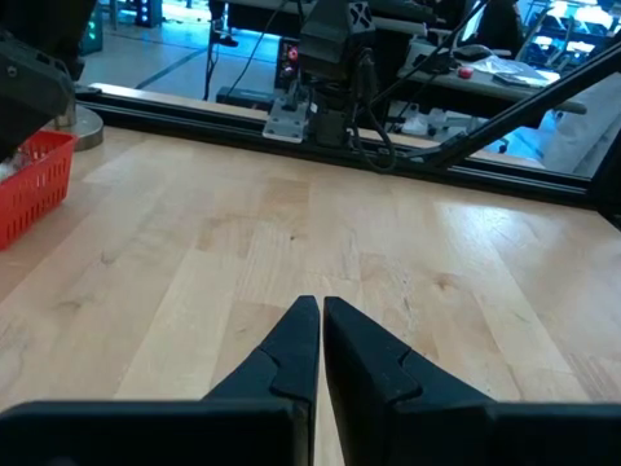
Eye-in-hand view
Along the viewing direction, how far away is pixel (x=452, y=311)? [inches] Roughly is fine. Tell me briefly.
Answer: 13 in.
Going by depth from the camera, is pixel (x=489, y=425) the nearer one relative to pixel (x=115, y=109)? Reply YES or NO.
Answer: YES
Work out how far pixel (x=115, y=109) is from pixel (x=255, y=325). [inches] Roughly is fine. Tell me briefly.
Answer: approx 16 in
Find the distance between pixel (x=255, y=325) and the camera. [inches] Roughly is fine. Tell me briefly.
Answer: It's roughly 11 in from the lens.
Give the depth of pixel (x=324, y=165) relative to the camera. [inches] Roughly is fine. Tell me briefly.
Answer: About 21 in.
